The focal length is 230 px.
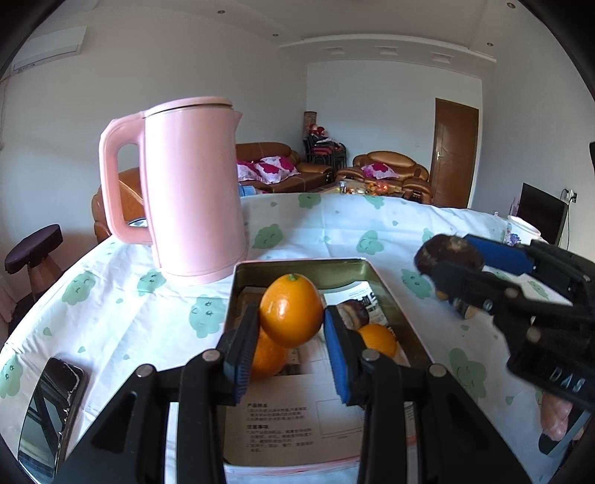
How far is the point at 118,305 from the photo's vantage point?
224 mm

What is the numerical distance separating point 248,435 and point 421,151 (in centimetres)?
448.5

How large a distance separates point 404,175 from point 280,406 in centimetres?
381.1

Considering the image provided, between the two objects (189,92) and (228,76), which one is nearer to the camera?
(189,92)

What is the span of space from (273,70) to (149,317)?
4.206 meters

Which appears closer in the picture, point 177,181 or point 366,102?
point 177,181

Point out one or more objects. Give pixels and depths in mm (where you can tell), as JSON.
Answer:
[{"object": "white tablecloth", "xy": [335, 223], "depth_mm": 398}, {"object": "phone", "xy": [48, 413]}, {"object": "dark brown fruit", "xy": [353, 315], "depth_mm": 186}, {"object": "orange kumquat-like fruit", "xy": [291, 309], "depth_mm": 105}, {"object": "metal tin", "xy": [298, 266], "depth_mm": 248}, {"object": "pink kettle", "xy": [190, 190], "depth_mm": 230}]

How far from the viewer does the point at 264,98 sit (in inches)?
119.34

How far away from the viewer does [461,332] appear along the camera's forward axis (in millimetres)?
195

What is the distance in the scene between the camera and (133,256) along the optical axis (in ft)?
0.998

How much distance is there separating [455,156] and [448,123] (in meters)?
0.633

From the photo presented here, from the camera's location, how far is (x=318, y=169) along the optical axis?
11.104 feet

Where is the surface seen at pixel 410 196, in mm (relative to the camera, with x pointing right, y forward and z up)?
(1707, 2860, 838)

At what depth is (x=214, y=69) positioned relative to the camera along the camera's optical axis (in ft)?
6.859

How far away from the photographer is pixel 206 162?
22.8 cm

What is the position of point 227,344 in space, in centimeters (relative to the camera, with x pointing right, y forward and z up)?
(-2.7, 8.8, -3.8)

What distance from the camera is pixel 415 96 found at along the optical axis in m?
2.931
